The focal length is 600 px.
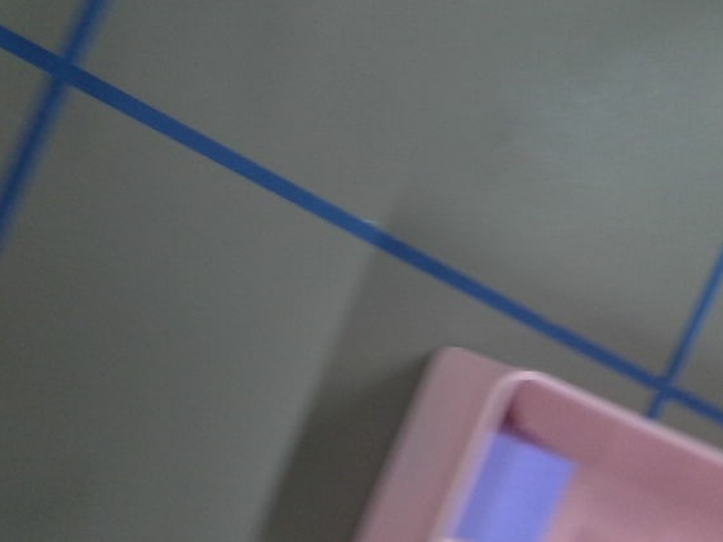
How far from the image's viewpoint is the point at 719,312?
404mm

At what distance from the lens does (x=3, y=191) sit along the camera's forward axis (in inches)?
12.08

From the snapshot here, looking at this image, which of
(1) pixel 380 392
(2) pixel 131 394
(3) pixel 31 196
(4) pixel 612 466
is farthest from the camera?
(4) pixel 612 466

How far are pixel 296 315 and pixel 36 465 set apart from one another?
0.165 m

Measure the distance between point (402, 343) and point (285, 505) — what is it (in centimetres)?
12.0

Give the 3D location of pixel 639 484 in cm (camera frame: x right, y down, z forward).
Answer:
(18.8, 14.5, 40.2)

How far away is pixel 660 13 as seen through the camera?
1.208 ft

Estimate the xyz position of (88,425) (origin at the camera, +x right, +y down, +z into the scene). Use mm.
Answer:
(-152, 86, 330)

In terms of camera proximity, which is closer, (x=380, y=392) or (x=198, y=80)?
(x=198, y=80)

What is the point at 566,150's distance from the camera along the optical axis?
36.8 centimetres

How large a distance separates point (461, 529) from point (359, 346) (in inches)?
4.76

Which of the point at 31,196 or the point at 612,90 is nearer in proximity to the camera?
the point at 31,196

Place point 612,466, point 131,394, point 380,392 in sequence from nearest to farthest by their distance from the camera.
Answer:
point 131,394 → point 380,392 → point 612,466

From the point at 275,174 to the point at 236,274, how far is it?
60mm

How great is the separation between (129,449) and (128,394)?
33mm

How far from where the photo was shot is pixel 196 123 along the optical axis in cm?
31.9

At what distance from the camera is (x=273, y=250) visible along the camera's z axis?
0.339 meters

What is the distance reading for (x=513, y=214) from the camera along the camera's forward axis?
0.366 meters

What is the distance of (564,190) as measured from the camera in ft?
1.217

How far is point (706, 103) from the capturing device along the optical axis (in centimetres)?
38.4

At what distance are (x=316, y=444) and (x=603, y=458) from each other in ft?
0.622

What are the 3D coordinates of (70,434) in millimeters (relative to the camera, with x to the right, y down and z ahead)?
(-162, 91, 329)

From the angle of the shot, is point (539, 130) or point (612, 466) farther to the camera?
point (612, 466)
